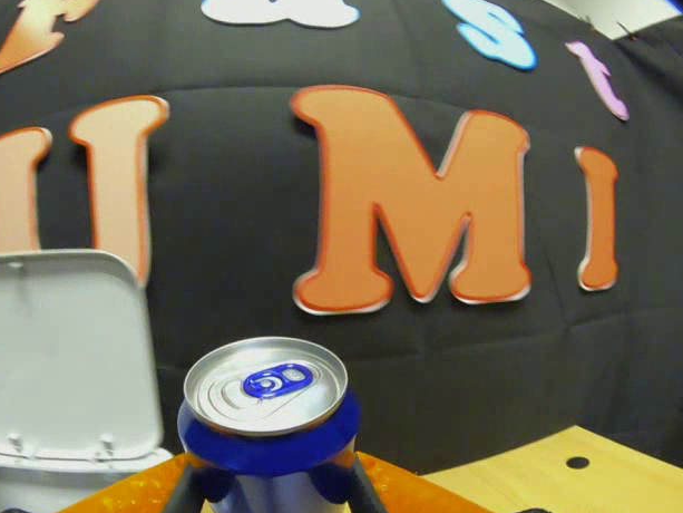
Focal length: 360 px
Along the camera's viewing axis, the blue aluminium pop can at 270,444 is 86 mm out.
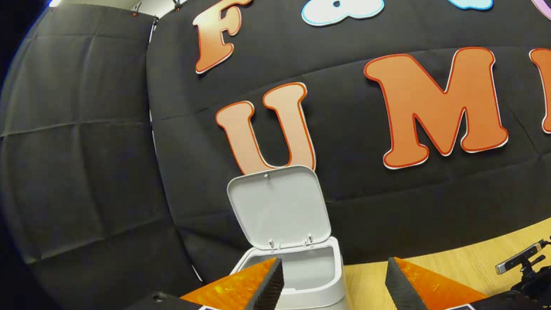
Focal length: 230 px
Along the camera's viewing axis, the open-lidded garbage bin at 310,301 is 284 mm out.
